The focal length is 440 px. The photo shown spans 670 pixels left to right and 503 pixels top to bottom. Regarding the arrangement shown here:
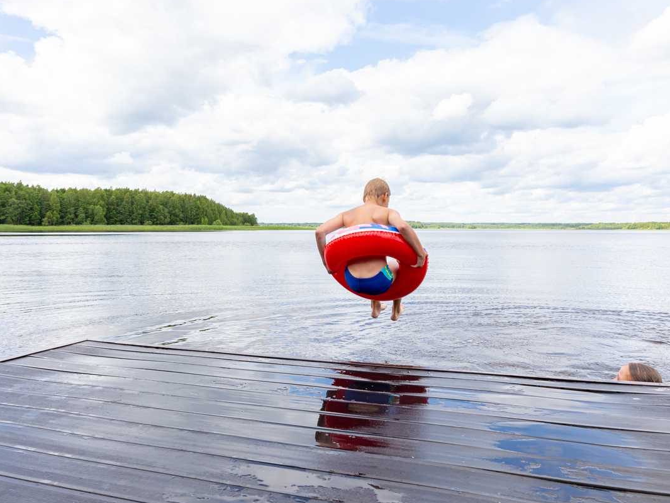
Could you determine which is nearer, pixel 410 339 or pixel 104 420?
pixel 104 420

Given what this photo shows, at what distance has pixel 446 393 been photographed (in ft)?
13.1

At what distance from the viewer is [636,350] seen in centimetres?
901

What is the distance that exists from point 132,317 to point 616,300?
50.9 feet

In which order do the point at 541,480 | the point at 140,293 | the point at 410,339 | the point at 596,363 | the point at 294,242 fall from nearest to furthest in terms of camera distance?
1. the point at 541,480
2. the point at 596,363
3. the point at 410,339
4. the point at 140,293
5. the point at 294,242

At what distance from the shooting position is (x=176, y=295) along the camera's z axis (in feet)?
51.4

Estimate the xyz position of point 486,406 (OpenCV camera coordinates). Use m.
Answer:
(1.26, 1.29, 3.66)

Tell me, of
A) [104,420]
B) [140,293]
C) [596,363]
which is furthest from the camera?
[140,293]

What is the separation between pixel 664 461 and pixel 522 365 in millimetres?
5372

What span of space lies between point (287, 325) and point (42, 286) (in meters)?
11.5

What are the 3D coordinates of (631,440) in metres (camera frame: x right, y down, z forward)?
(2.05, 1.31, 3.03)

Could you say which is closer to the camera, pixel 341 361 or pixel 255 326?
pixel 341 361

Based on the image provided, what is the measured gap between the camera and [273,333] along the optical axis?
1007cm

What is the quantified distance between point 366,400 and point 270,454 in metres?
1.19

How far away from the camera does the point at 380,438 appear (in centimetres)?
310

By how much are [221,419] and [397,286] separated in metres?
2.78

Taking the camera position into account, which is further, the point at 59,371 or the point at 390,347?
the point at 390,347

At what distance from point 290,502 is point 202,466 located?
0.68m

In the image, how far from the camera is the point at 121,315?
12.2m

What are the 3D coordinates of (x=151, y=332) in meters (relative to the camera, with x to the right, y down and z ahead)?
(-4.22, 1.87, 10.23)

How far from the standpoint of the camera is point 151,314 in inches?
487

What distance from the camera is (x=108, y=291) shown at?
52.8ft

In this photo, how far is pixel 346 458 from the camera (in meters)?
2.81
